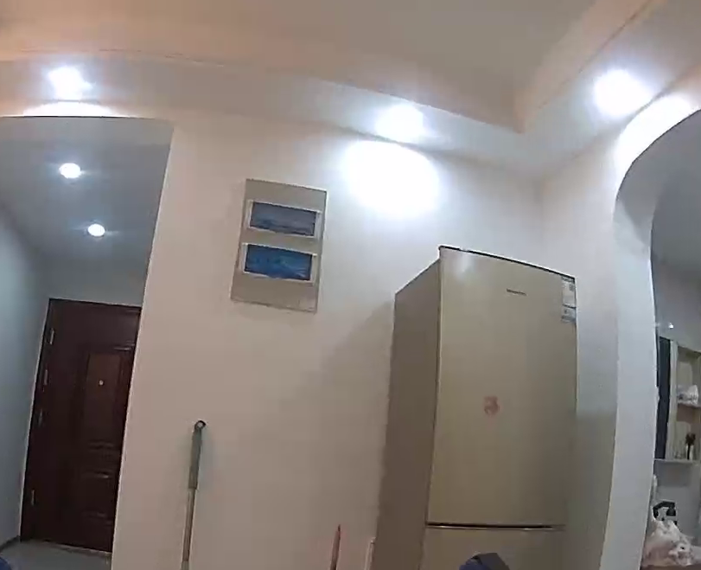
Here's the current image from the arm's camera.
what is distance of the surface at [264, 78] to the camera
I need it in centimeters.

195.1

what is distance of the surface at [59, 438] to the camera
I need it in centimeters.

379.4

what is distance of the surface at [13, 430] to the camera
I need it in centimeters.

339.5

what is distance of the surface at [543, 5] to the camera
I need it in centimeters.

165.9

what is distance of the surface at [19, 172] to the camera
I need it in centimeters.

255.9

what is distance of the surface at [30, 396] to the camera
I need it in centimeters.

378.0

